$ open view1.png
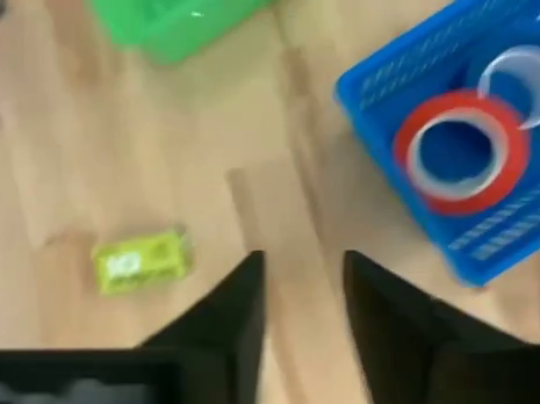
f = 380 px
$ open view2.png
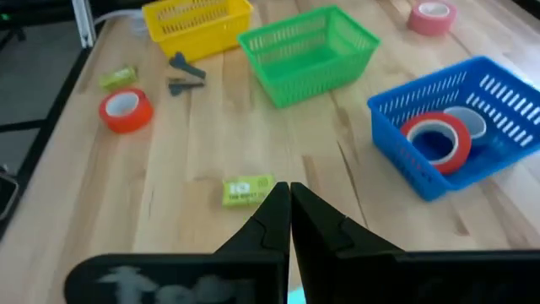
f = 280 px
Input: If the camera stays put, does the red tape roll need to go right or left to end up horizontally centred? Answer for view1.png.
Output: left
